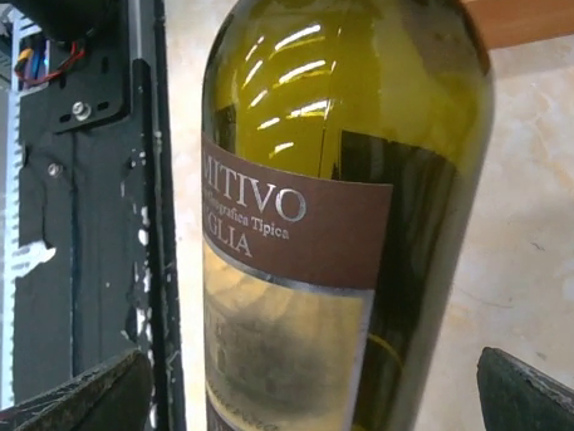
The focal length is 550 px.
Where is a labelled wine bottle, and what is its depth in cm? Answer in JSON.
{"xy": [325, 258], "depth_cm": 12.1}
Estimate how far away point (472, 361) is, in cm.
30.2
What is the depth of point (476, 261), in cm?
31.2
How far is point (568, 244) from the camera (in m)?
0.298
